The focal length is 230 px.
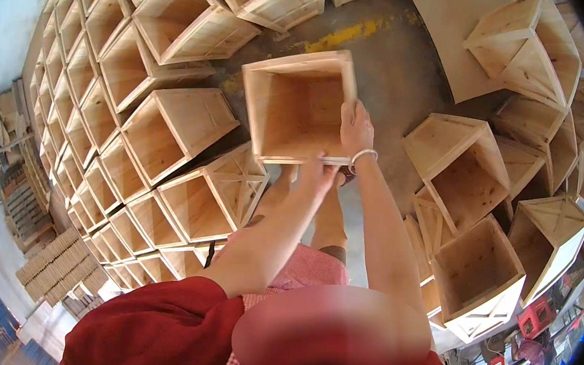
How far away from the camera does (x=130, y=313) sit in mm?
117

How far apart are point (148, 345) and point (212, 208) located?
0.83 m

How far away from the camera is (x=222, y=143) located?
1.00m

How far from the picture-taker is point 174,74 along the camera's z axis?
2.211 ft

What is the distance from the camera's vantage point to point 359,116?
423 mm

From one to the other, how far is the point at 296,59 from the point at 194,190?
0.64 meters

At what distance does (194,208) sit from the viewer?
0.84 meters

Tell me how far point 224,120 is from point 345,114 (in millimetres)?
609

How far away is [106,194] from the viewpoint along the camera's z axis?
35.75 inches

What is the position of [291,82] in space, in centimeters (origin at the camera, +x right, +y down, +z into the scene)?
(0.4, -35.9, 76.0)

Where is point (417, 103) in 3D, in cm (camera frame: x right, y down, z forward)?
(57.9, -35.0, 87.4)

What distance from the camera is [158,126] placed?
30.91 inches

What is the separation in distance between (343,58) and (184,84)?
0.63 m

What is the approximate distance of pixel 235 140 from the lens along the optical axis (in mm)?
1050

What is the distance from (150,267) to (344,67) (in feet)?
4.15

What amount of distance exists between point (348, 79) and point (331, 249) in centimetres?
43.5

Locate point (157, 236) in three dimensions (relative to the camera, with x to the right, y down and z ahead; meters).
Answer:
(-0.634, 0.264, 0.924)

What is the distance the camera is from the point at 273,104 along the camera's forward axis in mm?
640
